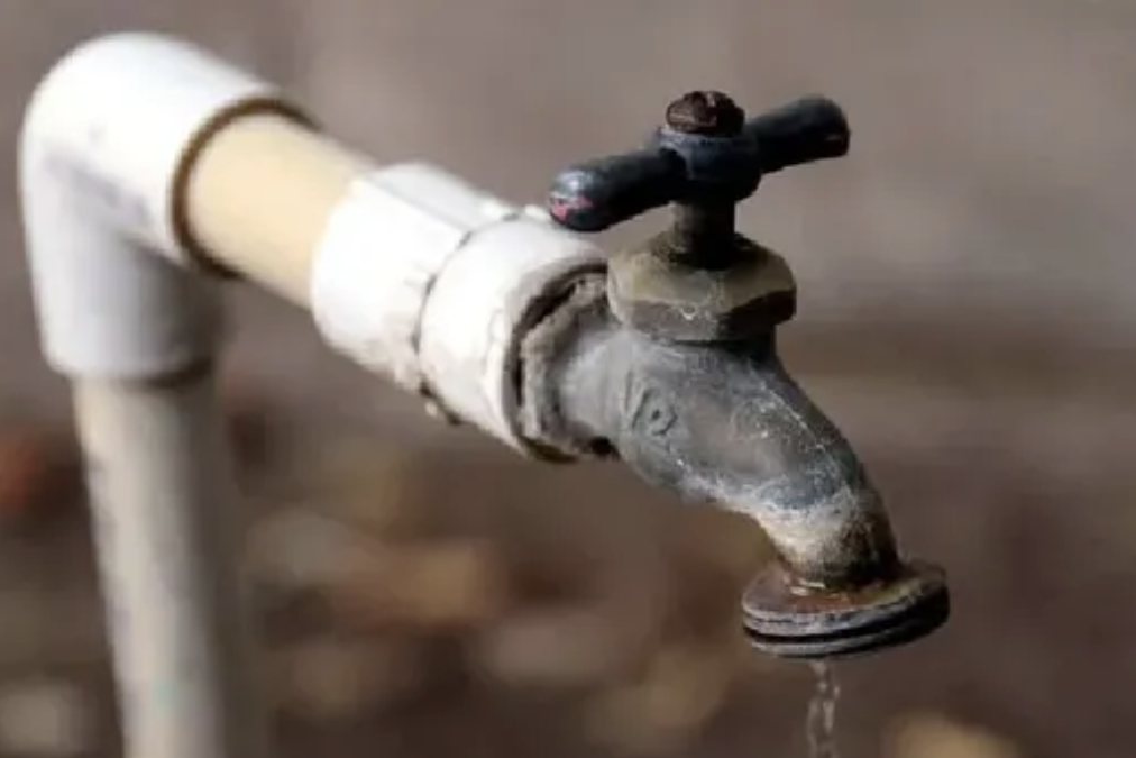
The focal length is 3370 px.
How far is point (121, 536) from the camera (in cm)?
53.4
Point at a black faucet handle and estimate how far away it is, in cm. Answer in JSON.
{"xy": [697, 160], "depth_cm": 41.6}
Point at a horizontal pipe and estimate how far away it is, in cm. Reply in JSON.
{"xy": [267, 200], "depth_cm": 49.3}
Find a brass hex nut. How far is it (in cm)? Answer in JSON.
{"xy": [701, 294], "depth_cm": 42.7}
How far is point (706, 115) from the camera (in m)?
0.42
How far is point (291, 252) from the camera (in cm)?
49.0
